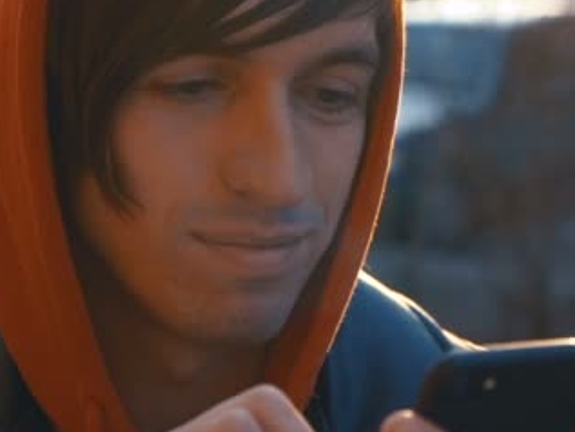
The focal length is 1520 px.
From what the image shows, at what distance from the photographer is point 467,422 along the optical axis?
43.0 inches

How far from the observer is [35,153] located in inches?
60.7

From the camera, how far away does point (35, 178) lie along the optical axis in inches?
60.9

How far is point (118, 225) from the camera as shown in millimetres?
1533

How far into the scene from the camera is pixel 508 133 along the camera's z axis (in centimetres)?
692

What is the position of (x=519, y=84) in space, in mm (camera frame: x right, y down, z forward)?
(1119, -634, 7342)

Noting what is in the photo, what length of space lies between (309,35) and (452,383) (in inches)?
19.1

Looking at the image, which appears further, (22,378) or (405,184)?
(405,184)

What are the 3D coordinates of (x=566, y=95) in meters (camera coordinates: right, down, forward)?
(1.36, -0.59, 7.41)

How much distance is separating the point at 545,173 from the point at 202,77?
5.68 m

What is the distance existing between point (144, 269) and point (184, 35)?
24 centimetres

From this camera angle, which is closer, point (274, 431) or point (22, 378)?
point (274, 431)

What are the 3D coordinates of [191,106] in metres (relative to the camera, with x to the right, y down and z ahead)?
(-0.09, -0.11, 1.47)

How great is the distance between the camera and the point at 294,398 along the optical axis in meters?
1.65

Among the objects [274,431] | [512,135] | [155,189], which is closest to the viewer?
[274,431]

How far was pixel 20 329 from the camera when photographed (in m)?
1.61

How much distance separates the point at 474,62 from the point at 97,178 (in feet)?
21.8

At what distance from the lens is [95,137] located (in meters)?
1.52

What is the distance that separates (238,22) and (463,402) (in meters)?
0.50

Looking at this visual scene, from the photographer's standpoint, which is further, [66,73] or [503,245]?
[503,245]

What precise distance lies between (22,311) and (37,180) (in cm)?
16

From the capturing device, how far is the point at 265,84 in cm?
145

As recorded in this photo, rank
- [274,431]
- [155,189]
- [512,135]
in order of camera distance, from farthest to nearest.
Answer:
[512,135] → [155,189] → [274,431]
